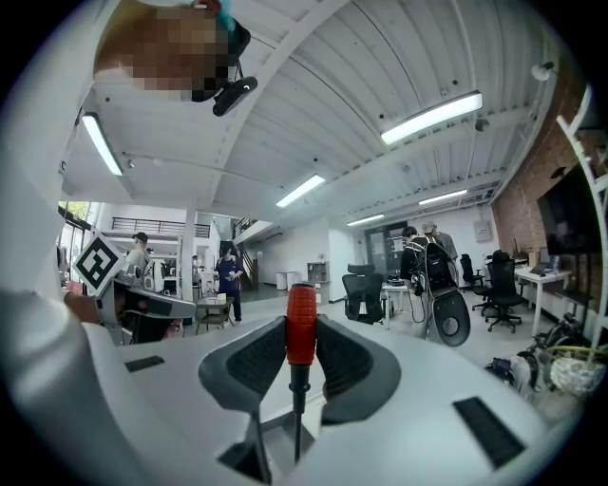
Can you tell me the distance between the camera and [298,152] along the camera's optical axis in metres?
1.860

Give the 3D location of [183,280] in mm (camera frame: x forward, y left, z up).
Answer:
(2407, 2457, -695)

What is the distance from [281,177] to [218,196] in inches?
60.55

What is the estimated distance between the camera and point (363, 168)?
2125 mm

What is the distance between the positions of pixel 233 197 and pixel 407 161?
11.497 ft

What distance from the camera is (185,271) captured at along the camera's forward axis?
2458mm

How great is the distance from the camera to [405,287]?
6.084 ft

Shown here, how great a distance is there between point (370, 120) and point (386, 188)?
1868mm

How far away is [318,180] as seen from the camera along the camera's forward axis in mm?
1964

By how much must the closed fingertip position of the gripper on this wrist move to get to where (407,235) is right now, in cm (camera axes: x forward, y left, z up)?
(121.7, -109.3, 16.6)

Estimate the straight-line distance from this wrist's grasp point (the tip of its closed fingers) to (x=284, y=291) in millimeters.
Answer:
4718

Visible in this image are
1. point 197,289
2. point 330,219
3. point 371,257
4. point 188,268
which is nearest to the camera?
point 188,268

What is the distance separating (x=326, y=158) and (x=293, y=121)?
0.811 meters

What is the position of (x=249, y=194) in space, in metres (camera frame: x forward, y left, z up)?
(2.877, 1.167, 1.128)

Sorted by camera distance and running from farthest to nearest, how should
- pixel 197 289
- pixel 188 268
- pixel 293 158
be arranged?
1. pixel 197 289
2. pixel 188 268
3. pixel 293 158

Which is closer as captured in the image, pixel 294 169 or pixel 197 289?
pixel 294 169

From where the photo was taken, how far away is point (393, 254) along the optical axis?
436.8cm

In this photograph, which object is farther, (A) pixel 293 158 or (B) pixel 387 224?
(B) pixel 387 224

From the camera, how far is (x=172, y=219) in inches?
204.35

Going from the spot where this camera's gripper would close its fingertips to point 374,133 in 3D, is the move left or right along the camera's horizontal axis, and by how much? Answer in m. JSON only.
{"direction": "right", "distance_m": 0.926}

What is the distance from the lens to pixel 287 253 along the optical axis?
529.5 cm

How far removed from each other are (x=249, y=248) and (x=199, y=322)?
3795 millimetres

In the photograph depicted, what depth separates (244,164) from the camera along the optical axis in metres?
1.997

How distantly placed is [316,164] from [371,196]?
1.830m

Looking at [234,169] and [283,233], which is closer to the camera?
[234,169]

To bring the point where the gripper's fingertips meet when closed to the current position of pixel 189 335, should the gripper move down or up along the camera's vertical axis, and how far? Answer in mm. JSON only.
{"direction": "down", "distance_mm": 1431}

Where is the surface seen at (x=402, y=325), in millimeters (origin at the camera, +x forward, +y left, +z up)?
(1950, -1644, -1313)
